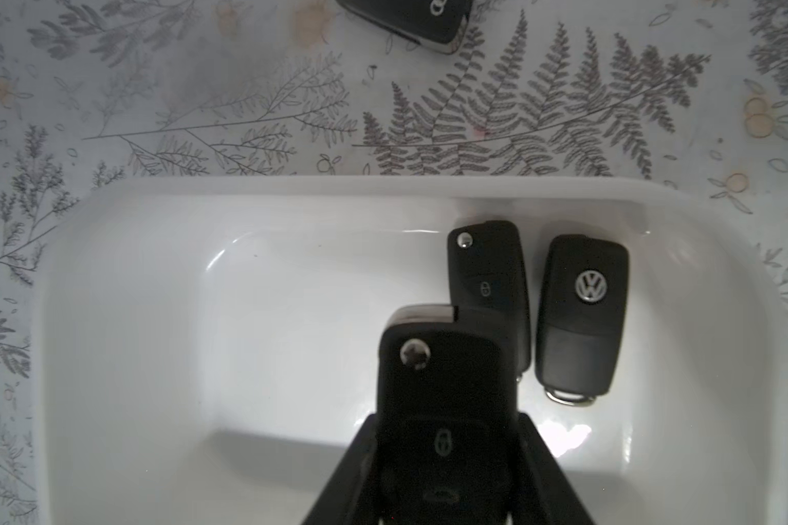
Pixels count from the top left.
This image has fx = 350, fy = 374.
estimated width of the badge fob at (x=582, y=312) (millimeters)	34
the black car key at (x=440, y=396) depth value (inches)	3
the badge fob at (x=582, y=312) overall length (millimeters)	62
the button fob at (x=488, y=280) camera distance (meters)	0.15
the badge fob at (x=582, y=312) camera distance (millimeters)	144
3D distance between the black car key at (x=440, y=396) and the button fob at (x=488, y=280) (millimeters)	76
